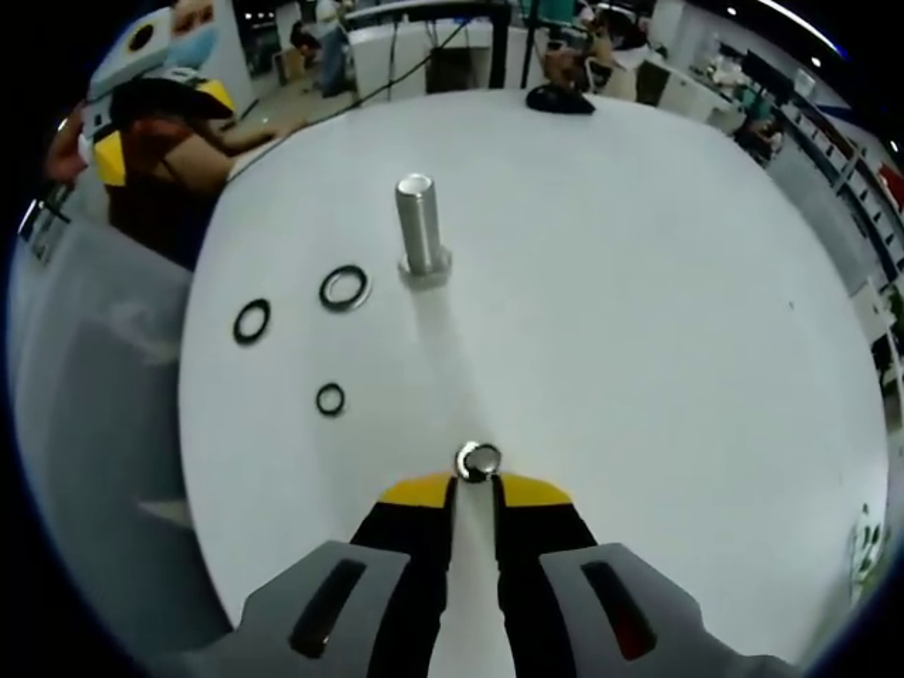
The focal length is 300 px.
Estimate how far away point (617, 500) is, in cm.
12.5
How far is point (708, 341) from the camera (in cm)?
16.4
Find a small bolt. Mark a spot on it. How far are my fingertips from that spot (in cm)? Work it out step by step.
Where the fingertips would meet: at (471, 481), depth ≈ 12.5 cm
Small bolt: at (478, 456), depth ≈ 13.2 cm
Forward = object depth − fingertip depth = 13.2 − 12.5 = 0.7 cm
Right of the fingertips ≈ 0.3 cm
Down from the fingertips ≈ -1.0 cm
Distance = √(forward² + right² + down²) = √(0.7² + 0.3² + (-1.0)²) = 1.3 cm
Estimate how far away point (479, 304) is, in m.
0.173
